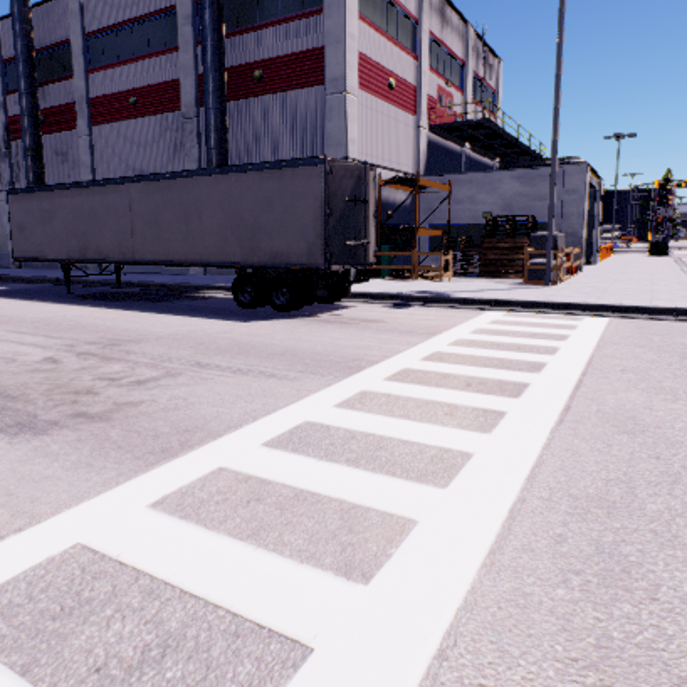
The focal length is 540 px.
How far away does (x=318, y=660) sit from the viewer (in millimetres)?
2651

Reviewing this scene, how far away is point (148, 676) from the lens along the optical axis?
8.34 feet

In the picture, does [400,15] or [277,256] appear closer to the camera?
[277,256]

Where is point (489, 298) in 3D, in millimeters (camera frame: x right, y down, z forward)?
(4053, -1310, 15134)

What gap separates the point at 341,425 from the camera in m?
5.84

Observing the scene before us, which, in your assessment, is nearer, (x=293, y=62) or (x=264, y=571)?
(x=264, y=571)

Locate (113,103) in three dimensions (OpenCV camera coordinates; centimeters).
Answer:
(-1219, -1274, 2737)

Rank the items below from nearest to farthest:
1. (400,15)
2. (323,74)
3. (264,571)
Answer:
(264,571)
(323,74)
(400,15)

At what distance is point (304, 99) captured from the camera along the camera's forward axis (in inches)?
864

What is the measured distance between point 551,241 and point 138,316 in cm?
1342

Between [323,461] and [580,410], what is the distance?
10.7ft

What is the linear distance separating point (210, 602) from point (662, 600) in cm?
251

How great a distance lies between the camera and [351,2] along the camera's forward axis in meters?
20.5

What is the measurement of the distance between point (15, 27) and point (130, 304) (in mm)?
22018

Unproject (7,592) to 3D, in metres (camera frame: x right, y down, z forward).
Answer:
(-1.95, 1.43, 3.11)

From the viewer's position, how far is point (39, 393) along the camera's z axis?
7.01 meters

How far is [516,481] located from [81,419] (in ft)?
15.3

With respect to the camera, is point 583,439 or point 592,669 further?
point 583,439

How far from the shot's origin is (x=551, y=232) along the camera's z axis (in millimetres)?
18194

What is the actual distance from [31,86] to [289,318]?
25.3 meters

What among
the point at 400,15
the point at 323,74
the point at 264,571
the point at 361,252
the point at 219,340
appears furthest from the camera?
the point at 400,15

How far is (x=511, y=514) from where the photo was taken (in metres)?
4.02

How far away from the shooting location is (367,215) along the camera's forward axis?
14003 mm
